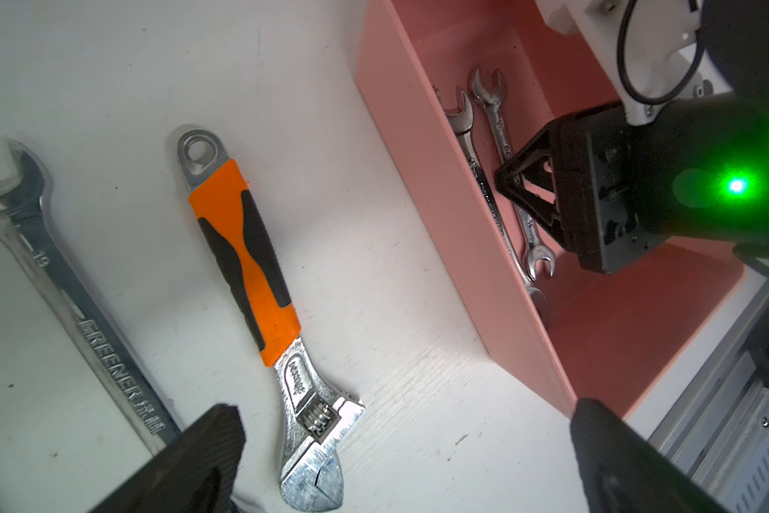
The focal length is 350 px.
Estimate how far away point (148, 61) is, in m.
0.183
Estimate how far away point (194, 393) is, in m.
0.179
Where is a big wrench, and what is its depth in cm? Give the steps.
Pixel: (323, 413)
Edge pixels: (231, 159), (340, 505)
Size in the image = sqrt((340 - 231)^2 + (505 - 159)^2) = 363 px
Actual size: about 18.4 cm
Depth = focal length * actual size / size in the image = 350 * 18.4 / 363 = 17.7 cm
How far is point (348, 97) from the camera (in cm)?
22.0
